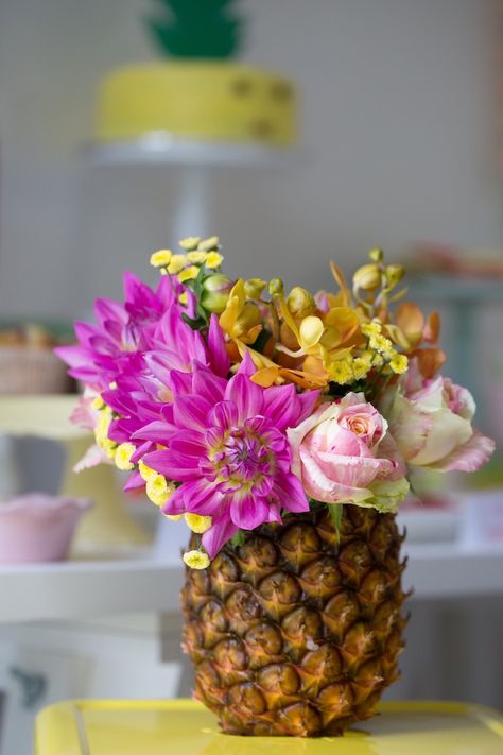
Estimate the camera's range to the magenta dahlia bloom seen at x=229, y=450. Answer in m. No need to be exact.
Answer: 1.03 meters
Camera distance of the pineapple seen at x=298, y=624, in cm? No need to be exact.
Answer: 107 centimeters
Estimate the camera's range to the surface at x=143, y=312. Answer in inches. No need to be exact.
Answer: 44 inches
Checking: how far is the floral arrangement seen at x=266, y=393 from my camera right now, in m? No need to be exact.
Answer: 1.04 meters
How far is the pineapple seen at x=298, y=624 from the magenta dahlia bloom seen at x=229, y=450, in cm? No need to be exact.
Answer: 11 centimeters
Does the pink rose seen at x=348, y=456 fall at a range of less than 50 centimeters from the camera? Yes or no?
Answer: No
